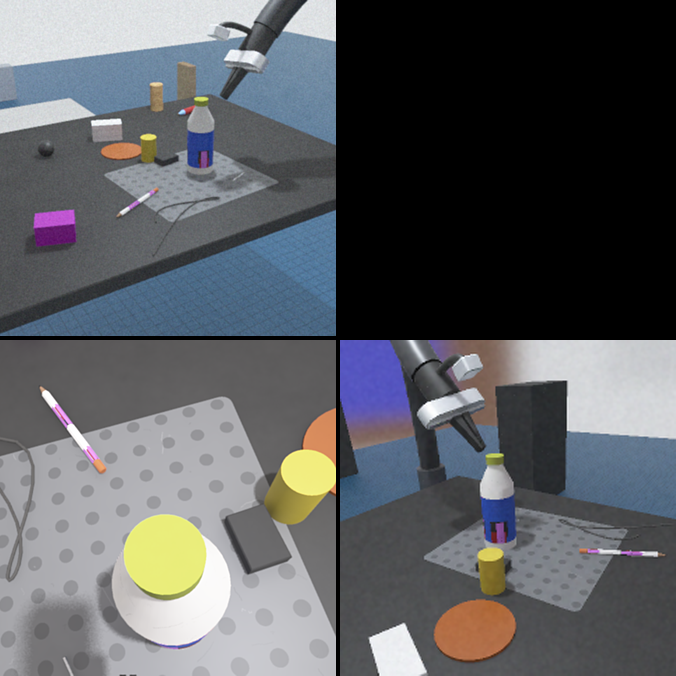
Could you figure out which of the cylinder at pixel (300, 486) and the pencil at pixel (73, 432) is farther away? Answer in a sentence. The pencil lies farther out.
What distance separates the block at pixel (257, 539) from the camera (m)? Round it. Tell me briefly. About 0.28 m.
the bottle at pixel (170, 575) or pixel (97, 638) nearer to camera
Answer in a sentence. The nearer one is the bottle at pixel (170, 575).
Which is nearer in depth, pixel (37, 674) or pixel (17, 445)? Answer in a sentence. It looks like pixel (37, 674) is nearer.
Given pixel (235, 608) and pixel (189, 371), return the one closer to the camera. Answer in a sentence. Pixel (235, 608) is closest.
